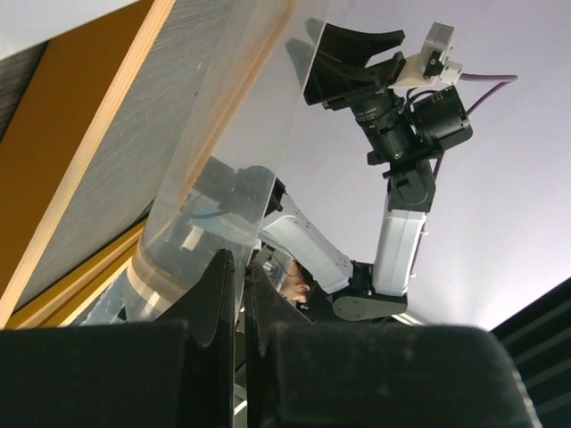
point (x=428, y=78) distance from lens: 0.455 metres
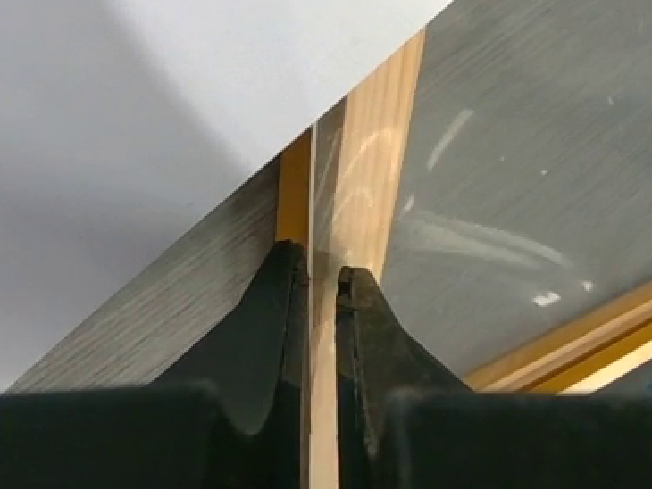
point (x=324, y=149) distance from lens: 0.146 metres
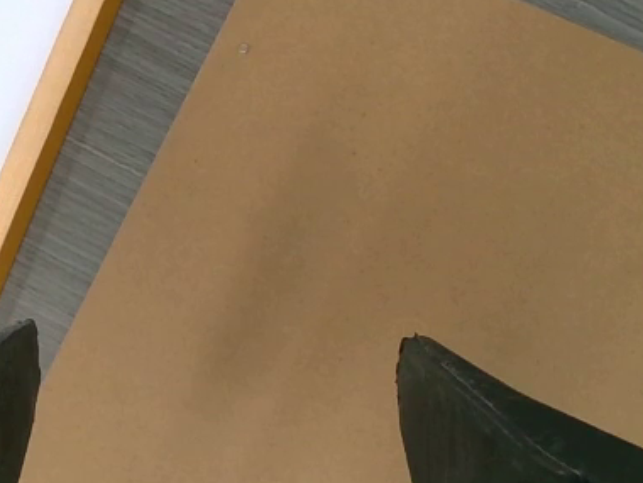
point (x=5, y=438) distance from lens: 0.124 metres
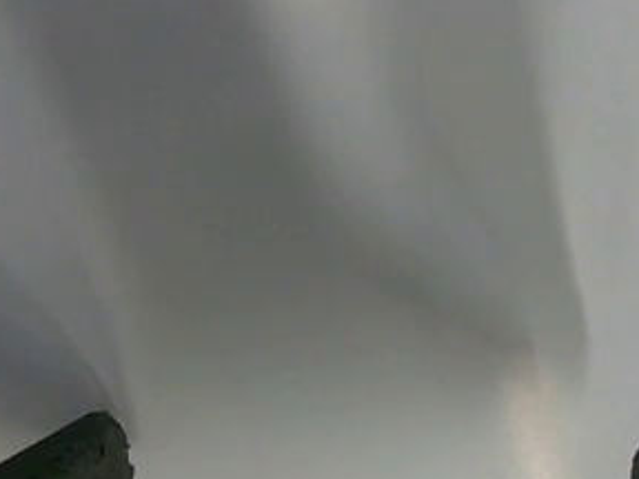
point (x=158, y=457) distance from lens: 0.155 metres
